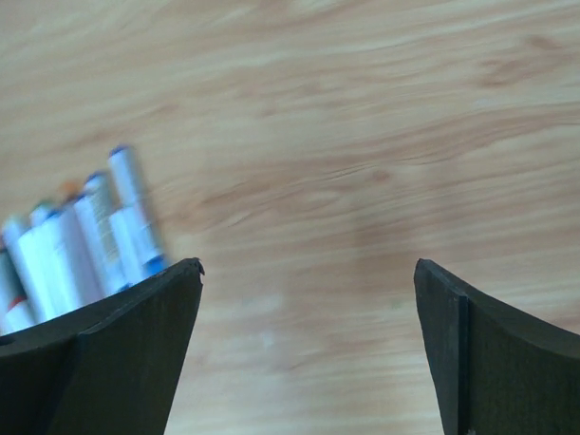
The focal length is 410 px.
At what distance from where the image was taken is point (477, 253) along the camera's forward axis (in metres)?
0.258

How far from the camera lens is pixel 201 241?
0.306 m

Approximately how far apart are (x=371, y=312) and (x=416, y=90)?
15.6 cm

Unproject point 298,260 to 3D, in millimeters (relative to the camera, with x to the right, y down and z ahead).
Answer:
(7, 30, 287)

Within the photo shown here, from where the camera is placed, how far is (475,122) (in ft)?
0.875

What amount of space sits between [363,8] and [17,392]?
0.308 m

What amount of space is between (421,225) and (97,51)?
29.6 cm

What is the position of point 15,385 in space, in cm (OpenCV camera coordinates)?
(-4.1, 2.5, 6.4)

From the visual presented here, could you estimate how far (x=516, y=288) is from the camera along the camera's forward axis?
0.249 m

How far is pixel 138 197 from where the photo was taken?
319mm

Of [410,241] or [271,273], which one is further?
[271,273]

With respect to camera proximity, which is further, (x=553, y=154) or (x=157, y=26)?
(x=157, y=26)

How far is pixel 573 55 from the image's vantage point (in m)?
0.255

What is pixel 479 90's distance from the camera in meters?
0.268

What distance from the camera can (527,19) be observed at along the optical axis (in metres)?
0.265

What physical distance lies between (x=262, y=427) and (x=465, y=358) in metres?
0.224

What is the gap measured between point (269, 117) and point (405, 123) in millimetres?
100

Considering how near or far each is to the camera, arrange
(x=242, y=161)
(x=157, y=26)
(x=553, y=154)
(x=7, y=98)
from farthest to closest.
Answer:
(x=7, y=98) → (x=157, y=26) → (x=242, y=161) → (x=553, y=154)

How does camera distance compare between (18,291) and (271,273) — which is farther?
(18,291)

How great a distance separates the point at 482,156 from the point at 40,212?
33.3cm

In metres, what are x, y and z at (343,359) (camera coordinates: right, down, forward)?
(0.036, 0.095, 0.272)

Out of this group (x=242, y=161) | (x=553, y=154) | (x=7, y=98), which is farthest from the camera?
(x=7, y=98)

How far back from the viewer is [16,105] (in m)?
0.362
